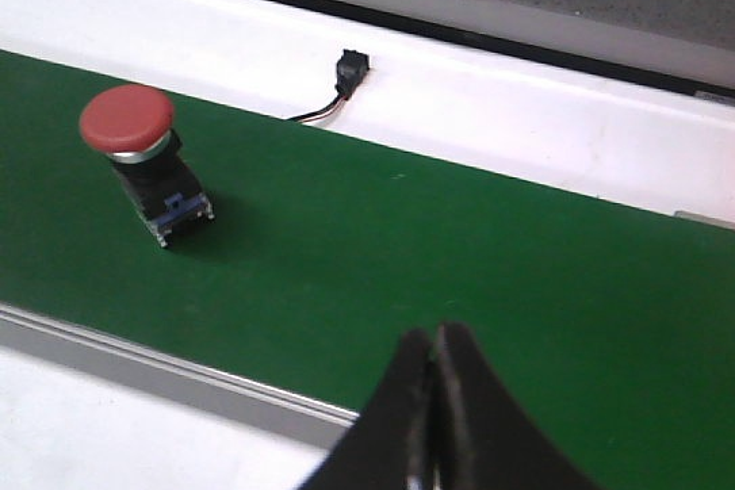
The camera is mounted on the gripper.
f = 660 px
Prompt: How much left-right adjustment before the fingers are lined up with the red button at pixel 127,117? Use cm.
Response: Left by 12.7 cm.

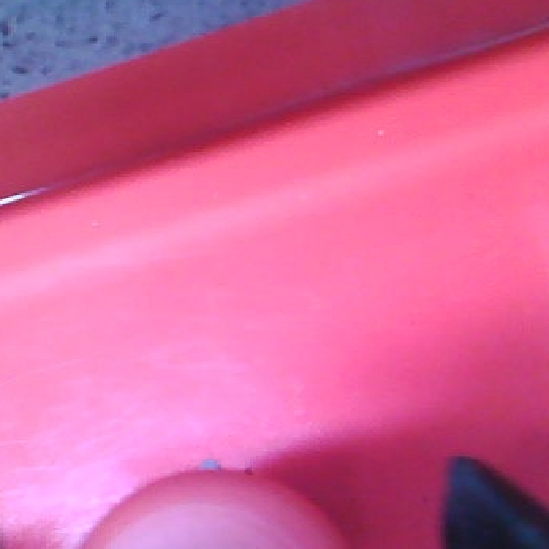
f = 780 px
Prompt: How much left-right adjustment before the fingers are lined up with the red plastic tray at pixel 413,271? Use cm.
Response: Right by 4.0 cm.

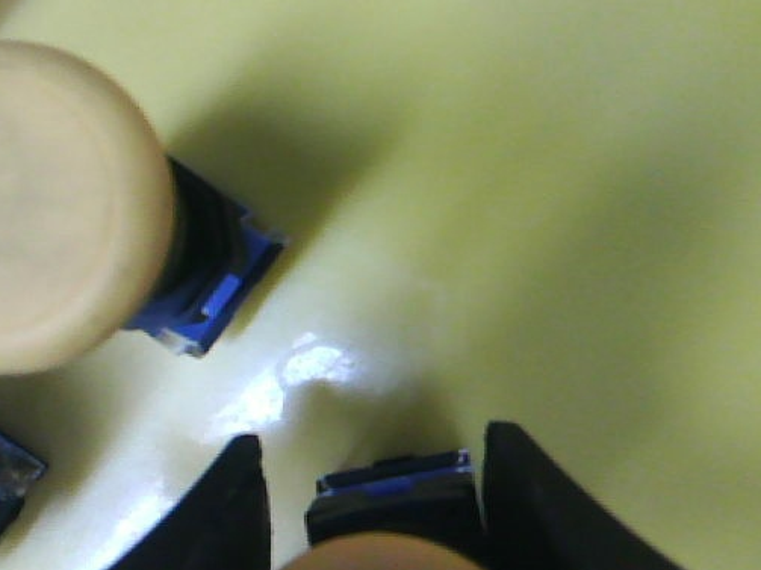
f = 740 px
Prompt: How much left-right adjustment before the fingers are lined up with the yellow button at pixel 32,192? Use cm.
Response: Left by 4.0 cm.

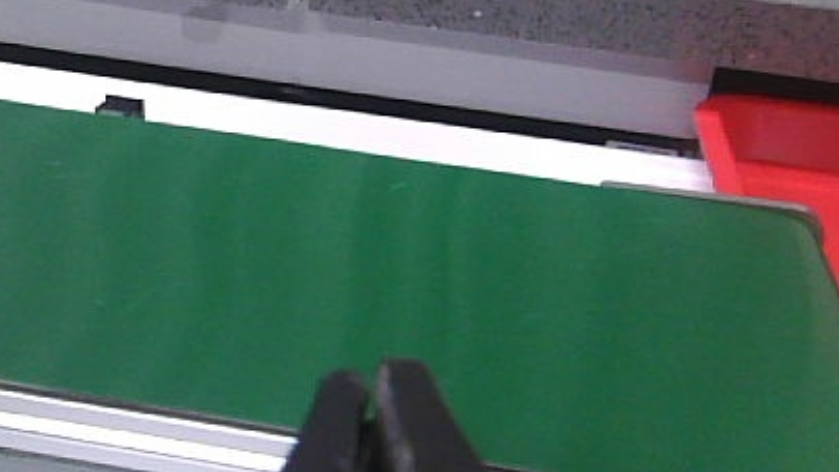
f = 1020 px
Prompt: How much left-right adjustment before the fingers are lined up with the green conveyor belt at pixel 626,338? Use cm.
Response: Right by 7.2 cm.

